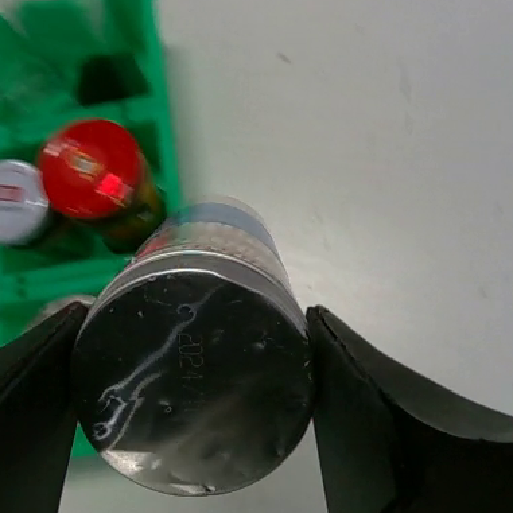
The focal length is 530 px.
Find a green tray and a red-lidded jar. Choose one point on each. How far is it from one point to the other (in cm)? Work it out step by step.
Green tray: at (22, 279), depth ≈ 37.4 cm
Red-lidded jar: at (96, 175), depth ≈ 31.5 cm
Difference in the image plane ≈ 9.3 cm
Depth difference = 37.4 - 31.5 = 5.9 cm
Total distance = √(difference in the image plane² + depth difference²) = √(9.3² + 5.9²) = 11.0 cm
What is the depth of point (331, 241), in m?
0.433
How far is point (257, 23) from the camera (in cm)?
48.6
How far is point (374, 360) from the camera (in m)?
0.101
